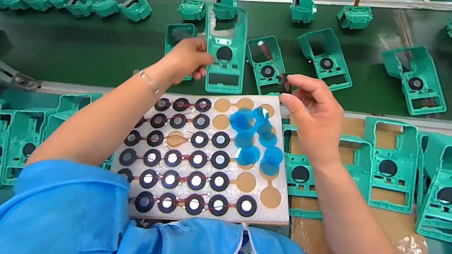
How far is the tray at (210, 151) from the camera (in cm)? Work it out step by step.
Edges: (110, 167), (285, 167)
Actual span ≈ 33.7 cm
Span in pixels = 285 − 110 = 175 px
Focal length ≈ 200 px
Distance from the camera = focal length × actual span / span in pixels = 200 × 33.7 / 175 = 38.5 cm
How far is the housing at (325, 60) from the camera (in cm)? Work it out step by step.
Edges: (315, 30), (335, 90)
Actual span ≈ 16.7 cm
Span in pixels = √((335 − 315)² + (90 − 30)²) = 63 px
Distance from the camera = focal length × actual span / span in pixels = 200 × 16.7 / 63 = 53.0 cm
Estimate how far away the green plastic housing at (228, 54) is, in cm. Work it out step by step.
Edges: (227, 5), (226, 94)
Actual span ≈ 19.1 cm
Span in pixels = √((227 − 226)² + (94 − 5)²) = 89 px
Distance from the camera = focal length × actual span / span in pixels = 200 × 19.1 / 89 = 42.9 cm
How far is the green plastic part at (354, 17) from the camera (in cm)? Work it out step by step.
Edges: (336, 17), (373, 17)
Actual span ≈ 10.8 cm
Span in pixels = 373 − 336 = 37 px
Distance from the camera = focal length × actual span / span in pixels = 200 × 10.8 / 37 = 58.4 cm
